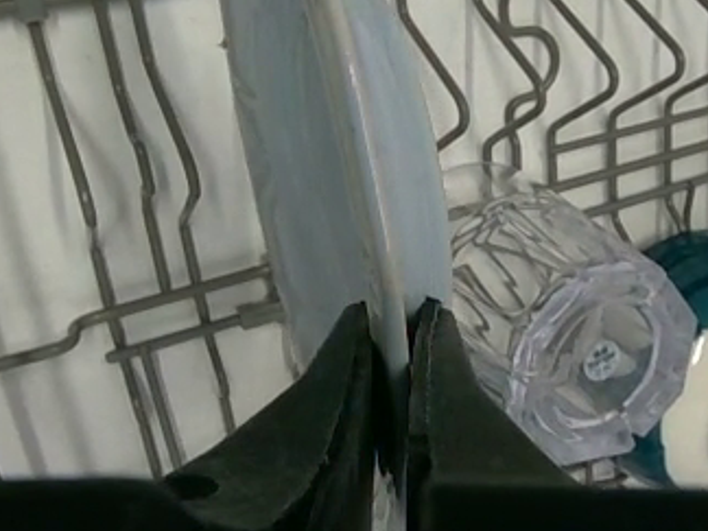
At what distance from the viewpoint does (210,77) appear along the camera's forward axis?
0.908 ft

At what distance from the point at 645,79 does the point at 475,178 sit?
88 mm

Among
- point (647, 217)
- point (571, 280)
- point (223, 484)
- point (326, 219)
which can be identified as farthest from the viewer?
point (647, 217)

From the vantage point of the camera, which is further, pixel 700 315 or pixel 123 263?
pixel 700 315

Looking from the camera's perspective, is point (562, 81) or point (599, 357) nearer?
point (599, 357)

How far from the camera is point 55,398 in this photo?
0.297 metres

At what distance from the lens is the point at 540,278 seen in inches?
10.03

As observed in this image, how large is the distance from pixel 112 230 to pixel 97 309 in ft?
0.090

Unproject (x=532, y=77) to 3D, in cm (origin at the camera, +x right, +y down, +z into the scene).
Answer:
(6.7, -7.1, 31.8)

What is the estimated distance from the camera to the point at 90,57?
10.33 inches

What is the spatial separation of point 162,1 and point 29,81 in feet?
0.150

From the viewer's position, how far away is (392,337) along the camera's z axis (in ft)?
0.412

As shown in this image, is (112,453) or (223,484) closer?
(223,484)

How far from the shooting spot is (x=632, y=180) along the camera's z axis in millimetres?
352

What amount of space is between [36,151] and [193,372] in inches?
3.67

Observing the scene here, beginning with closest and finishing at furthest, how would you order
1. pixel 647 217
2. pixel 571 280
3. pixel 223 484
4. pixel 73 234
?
pixel 223 484, pixel 571 280, pixel 73 234, pixel 647 217

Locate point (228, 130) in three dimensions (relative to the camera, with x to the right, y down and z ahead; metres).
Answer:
(-0.041, -0.045, 0.285)

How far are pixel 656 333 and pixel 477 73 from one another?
0.116m

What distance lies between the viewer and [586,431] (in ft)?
0.859

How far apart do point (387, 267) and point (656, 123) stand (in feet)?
0.821

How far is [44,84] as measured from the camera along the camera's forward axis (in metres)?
0.259

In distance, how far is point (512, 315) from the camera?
0.834 feet

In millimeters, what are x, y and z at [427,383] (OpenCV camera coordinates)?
(9, 14, 105)
